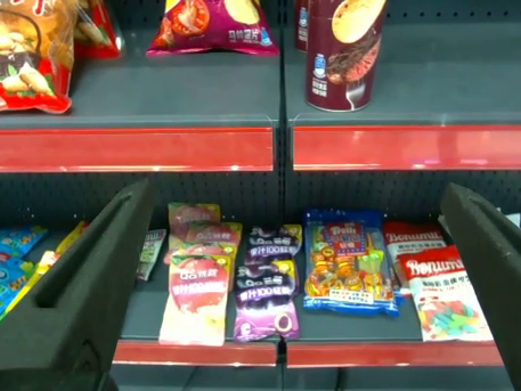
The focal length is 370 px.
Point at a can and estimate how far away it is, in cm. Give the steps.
Location: (344, 21)
Edge pixels: (307, 53), (378, 56)
Size in the image = √((378 − 307)² + (56 − 53)²) = 71 px
Real size ≈ 6.2 cm
Depth = focal length × real size / size in the image = 370 × 6.2 / 71 = 32.3 cm
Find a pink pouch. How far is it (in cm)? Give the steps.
Location: (205, 24)
Edge pixels: (159, 27), (268, 26)
Size in the image = √((268 − 159)² + (27 − 26)²) = 109 px
Real size ≈ 13.7 cm
Depth = focal length × real size / size in the image = 370 × 13.7 / 109 = 46.5 cm
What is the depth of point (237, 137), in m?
0.334
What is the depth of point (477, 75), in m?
0.393
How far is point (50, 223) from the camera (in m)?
0.827
